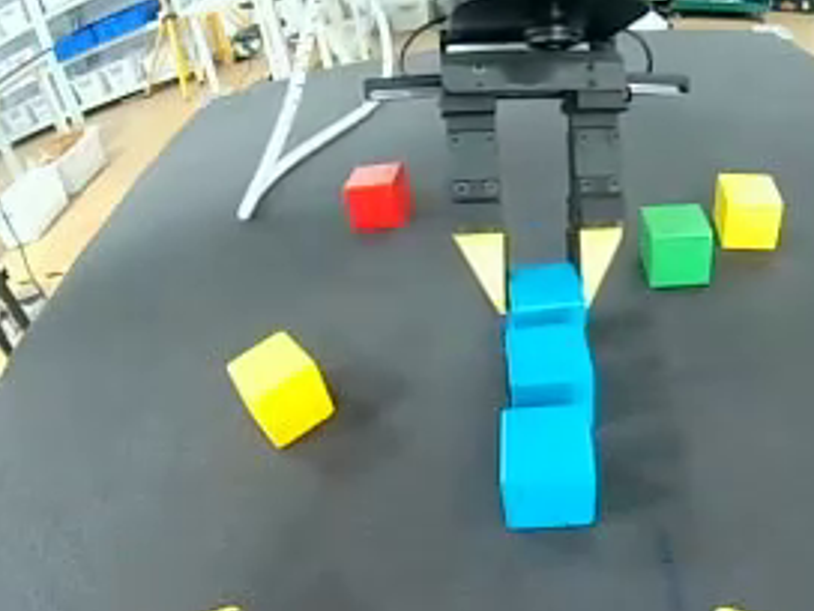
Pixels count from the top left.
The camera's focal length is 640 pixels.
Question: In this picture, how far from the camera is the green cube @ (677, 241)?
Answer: 28.0 centimetres

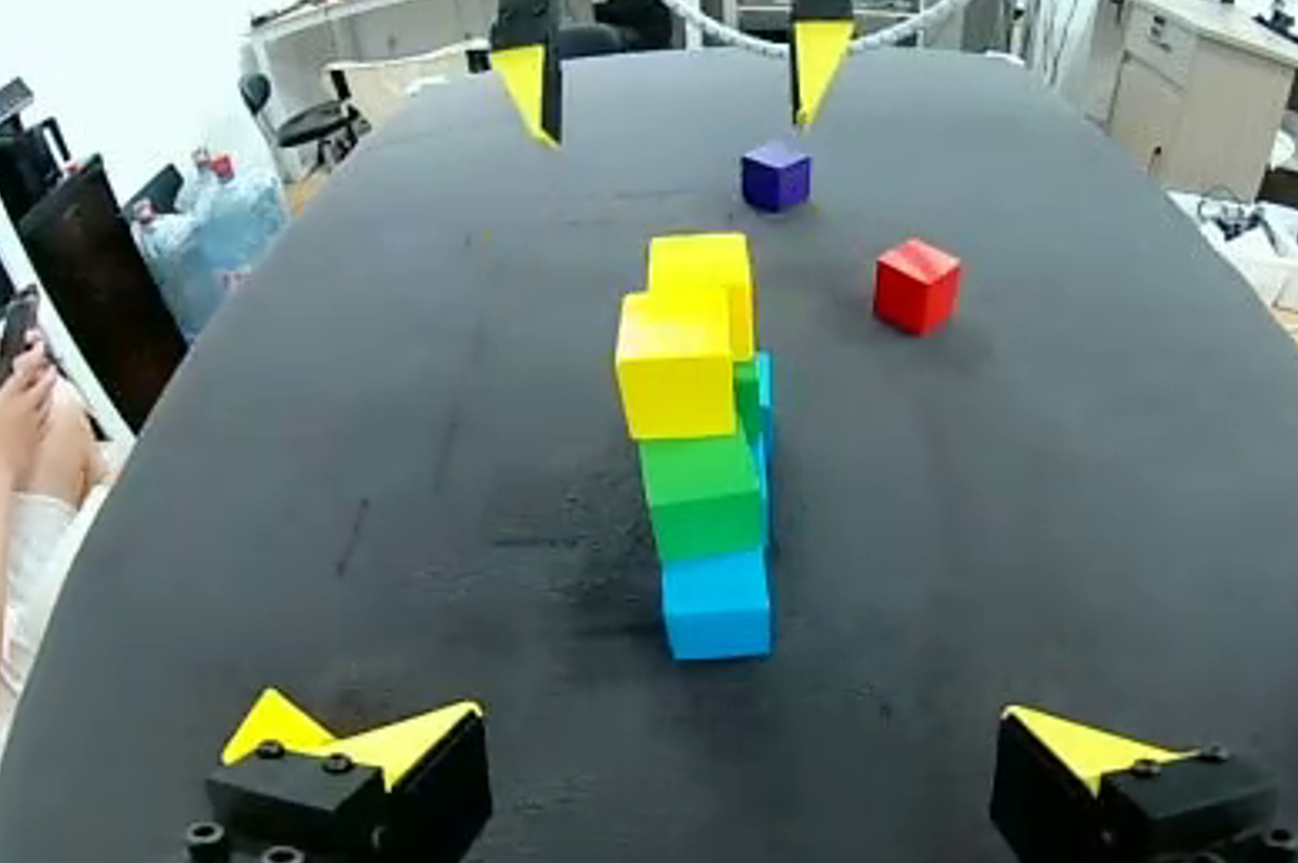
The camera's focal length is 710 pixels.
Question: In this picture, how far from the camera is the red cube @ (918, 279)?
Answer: 30.6 centimetres

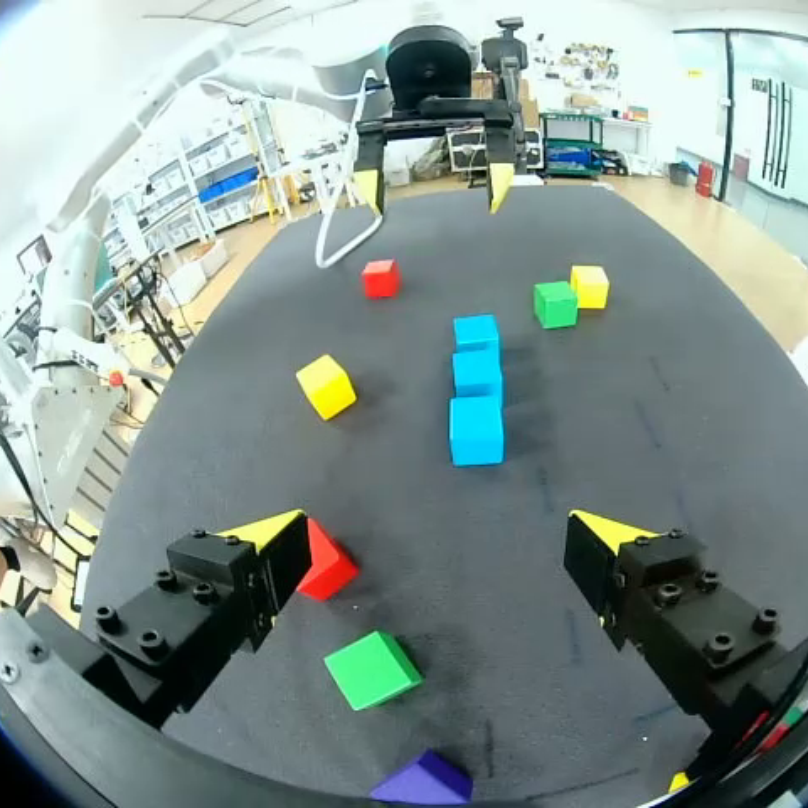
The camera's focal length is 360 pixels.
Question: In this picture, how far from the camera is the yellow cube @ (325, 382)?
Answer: 23.9 centimetres

